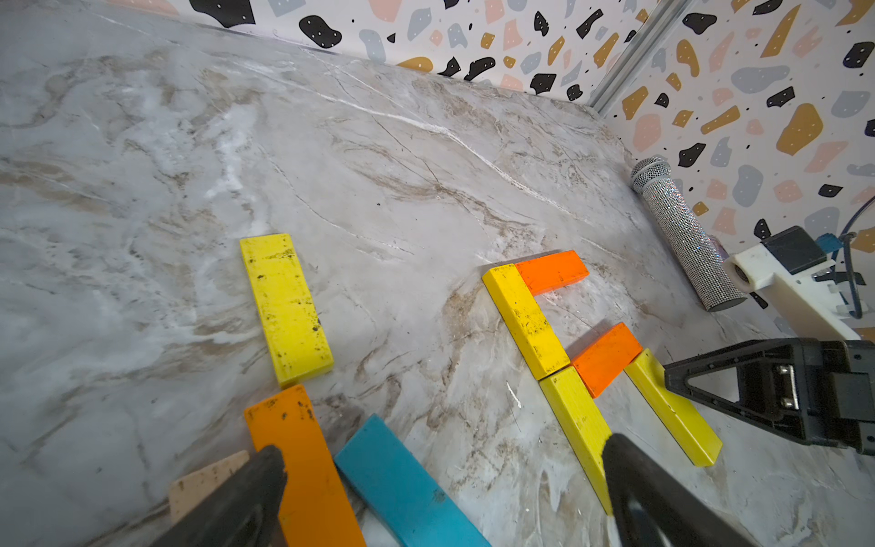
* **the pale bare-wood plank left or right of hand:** Left
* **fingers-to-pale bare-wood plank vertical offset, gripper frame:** 0.04 meters down
